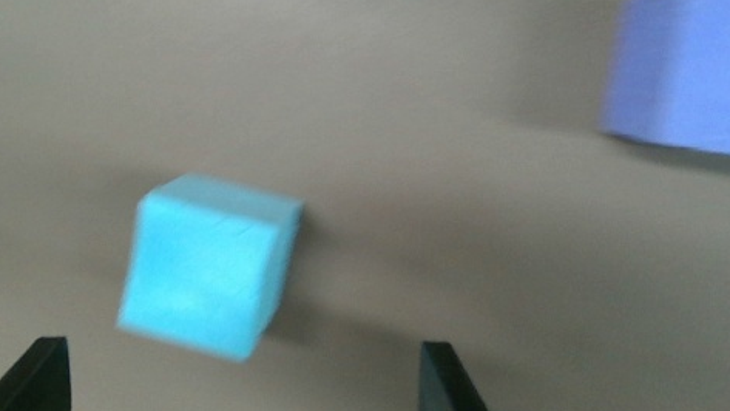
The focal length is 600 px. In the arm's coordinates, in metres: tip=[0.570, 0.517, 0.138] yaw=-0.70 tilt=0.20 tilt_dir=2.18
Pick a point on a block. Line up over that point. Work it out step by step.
Block: pixel (212, 249)
Going straight down, the gripper lands at: (321, 233)
Gap right in the picture ≈ -0.038 m
Gap up in the picture ≈ 0.006 m (as if seen from straight overhead; perspective puts the point's pixel below the landing spot)
Picture right, in the arm's axes = (cos(yaw), sin(yaw)) = (cos(-0.70), sin(-0.70)) = (0.765, -0.644)
Picture up, in the arm's axes = (-sin(yaw), cos(yaw)) = (0.644, 0.765)
Move = gap right × picture right + gap up × picture up = -0.038 × (0.765, -0.644) + 0.006 × (0.644, 0.765) = (-0.025, 0.029) m
New position = tip + move = (0.570, 0.517) + (-0.025, 0.029) = (0.545, 0.546) m
Distance to move = √((-0.025)² + 0.029²) = 0.038 m
Lined up already (within 0.02 m)? 0.038 ≥ 0.02, so no
